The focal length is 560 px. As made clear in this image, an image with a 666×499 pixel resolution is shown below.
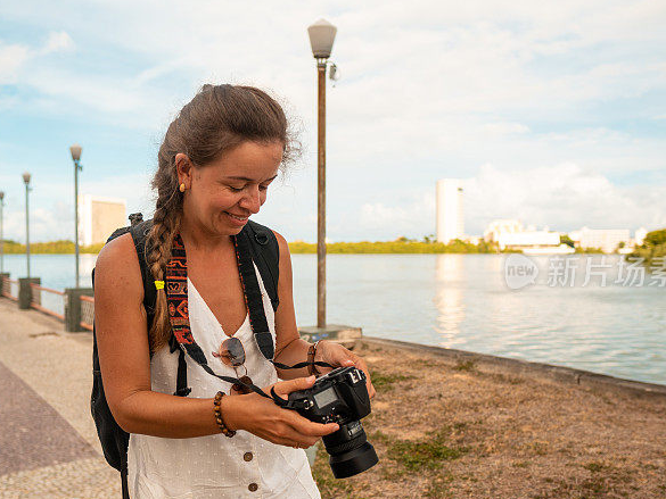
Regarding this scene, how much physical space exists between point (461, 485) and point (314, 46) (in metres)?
7.06

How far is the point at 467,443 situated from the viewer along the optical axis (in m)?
5.16

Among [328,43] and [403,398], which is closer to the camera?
[403,398]

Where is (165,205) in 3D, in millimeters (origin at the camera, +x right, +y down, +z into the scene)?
(-431, -114, 1412)

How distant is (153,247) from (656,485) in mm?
4436

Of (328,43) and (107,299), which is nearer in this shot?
(107,299)

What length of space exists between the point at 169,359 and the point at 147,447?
0.26 m

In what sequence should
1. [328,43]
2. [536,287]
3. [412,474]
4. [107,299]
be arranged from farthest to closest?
[536,287] → [328,43] → [412,474] → [107,299]

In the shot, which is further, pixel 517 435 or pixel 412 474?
pixel 517 435

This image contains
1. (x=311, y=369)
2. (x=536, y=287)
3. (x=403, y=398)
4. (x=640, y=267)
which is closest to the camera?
(x=311, y=369)

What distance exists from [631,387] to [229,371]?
21.6 ft

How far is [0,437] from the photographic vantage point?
549 cm

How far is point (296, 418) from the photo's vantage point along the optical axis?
1144 millimetres

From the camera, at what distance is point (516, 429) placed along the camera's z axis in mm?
5574

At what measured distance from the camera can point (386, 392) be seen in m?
6.99

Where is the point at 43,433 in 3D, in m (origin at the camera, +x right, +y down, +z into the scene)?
(-3.06, 1.95, 5.65)

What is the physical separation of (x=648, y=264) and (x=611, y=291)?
33.6m

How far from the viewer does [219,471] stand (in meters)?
1.36

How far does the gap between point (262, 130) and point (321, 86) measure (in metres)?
8.22

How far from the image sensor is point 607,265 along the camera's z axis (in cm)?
7534

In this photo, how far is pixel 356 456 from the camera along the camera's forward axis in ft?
4.78

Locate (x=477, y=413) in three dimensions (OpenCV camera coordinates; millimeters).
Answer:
(1572, 1793, 6113)

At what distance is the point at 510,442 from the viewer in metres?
5.19
